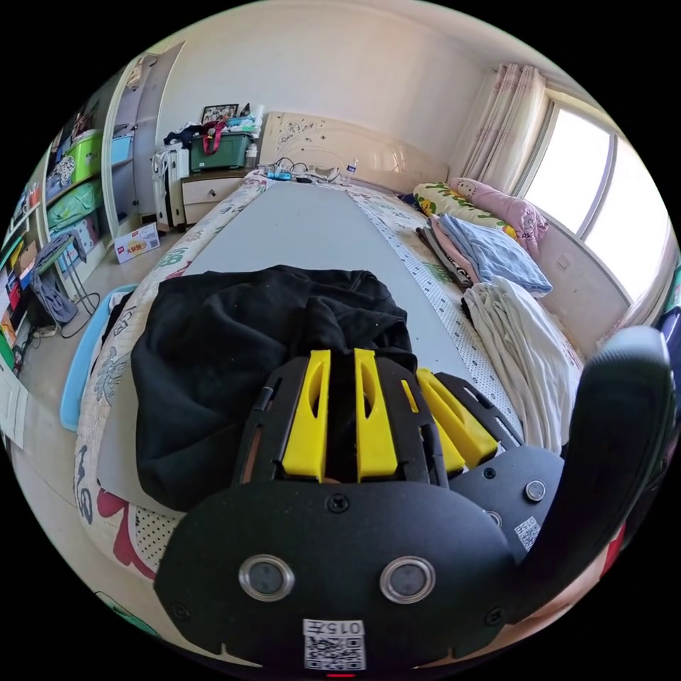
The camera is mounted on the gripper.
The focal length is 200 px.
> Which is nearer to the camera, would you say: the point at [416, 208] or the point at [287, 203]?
The point at [287, 203]
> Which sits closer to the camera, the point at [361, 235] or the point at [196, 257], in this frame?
The point at [196, 257]
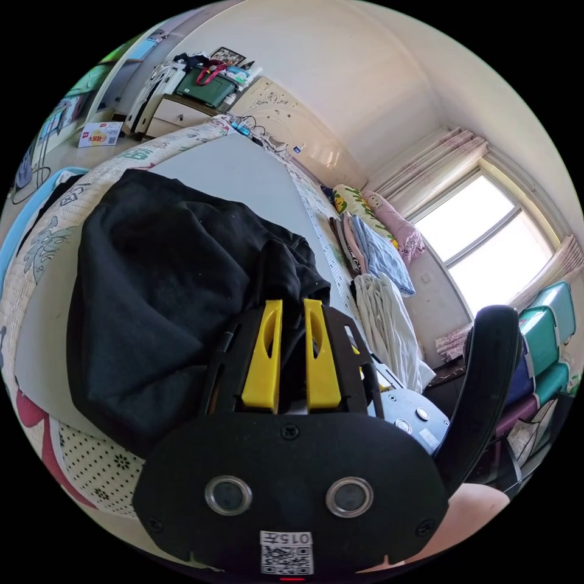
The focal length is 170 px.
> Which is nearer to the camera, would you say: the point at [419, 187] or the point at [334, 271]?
The point at [334, 271]
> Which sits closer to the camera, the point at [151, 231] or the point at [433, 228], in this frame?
The point at [151, 231]
